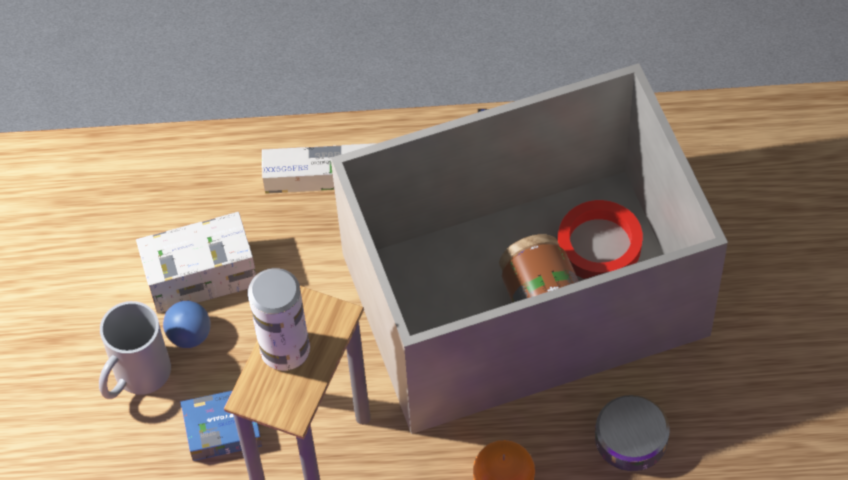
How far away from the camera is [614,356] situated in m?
2.496

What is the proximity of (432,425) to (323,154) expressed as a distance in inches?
15.18

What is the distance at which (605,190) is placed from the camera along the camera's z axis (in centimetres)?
264.4

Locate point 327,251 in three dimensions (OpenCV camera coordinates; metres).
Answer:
(-0.119, 0.014, 2.615)

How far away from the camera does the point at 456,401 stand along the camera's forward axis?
2.453 meters

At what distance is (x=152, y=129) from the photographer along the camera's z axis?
2.716 m

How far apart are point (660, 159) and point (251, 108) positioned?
1398mm

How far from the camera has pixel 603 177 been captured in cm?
265.1

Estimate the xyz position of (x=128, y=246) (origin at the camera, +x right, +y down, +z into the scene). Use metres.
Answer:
(-0.367, 0.008, 2.628)

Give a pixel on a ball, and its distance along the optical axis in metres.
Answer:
(186, 324), 2.508 metres

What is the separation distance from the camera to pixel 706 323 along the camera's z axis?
2506 millimetres

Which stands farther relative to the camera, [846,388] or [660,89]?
[660,89]

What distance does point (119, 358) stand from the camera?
244.6cm

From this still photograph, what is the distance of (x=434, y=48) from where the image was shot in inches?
149.41

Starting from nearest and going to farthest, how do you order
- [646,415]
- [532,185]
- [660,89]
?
1. [646,415]
2. [532,185]
3. [660,89]

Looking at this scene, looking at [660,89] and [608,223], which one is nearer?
[608,223]

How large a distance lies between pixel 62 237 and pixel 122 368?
24.8 centimetres

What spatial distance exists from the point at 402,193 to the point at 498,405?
0.276 meters
